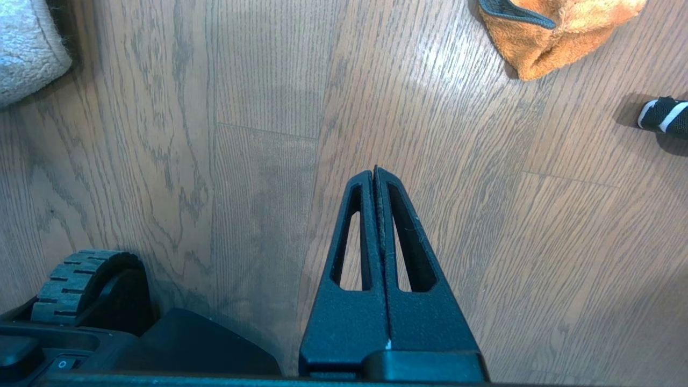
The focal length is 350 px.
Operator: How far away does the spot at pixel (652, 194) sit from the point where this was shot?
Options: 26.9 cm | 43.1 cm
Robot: 43.1 cm
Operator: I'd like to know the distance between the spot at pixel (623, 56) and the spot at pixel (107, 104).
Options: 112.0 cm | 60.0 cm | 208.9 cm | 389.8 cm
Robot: 60.0 cm
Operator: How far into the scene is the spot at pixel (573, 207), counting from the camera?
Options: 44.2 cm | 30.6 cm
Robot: 44.2 cm
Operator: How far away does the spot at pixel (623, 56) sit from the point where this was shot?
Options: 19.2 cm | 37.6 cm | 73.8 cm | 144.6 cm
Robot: 37.6 cm
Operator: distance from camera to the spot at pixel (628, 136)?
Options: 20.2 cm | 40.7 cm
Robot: 40.7 cm
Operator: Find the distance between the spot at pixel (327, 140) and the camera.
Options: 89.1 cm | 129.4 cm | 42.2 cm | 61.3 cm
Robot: 42.2 cm
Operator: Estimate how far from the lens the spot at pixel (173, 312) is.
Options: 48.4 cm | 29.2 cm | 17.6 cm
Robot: 48.4 cm
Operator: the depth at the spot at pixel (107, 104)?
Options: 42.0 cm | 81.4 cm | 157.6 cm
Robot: 42.0 cm
